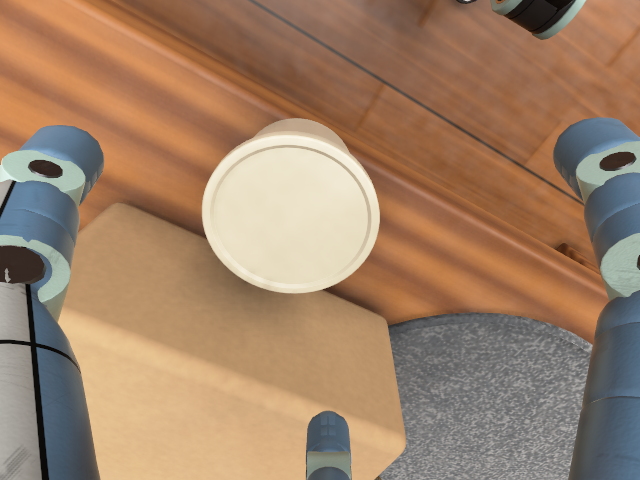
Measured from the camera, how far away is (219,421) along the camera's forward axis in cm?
24.2

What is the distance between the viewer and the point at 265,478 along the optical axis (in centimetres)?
27.0

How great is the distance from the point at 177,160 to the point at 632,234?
28.6cm

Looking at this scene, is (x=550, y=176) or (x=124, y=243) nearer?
(x=124, y=243)

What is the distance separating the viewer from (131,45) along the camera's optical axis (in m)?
0.261

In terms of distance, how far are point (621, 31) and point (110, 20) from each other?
1.111 meters

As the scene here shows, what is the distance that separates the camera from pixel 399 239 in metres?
0.334

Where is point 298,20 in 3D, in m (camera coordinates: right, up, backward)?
(-0.049, 0.497, -0.912)

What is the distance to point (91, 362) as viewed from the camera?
0.222 m

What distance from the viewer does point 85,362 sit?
0.222m

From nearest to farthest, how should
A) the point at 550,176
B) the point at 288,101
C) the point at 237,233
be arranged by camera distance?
1. the point at 237,233
2. the point at 288,101
3. the point at 550,176

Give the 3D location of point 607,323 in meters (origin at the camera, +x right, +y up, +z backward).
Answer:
(0.046, -0.013, -0.064)

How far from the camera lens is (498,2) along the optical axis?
566 millimetres

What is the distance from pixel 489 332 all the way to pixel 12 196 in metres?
0.385

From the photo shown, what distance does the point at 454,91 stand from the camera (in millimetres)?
988

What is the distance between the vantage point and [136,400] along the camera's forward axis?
0.774 feet

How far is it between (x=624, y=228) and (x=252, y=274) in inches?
8.22

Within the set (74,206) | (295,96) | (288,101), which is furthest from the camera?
(295,96)

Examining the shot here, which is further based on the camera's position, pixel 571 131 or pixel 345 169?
pixel 345 169

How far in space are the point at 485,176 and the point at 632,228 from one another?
1114 millimetres

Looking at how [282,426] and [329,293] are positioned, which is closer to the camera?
[282,426]

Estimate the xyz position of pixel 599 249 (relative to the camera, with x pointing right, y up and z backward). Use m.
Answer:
(0.055, -0.002, -0.079)

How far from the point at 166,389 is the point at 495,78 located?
1020 mm
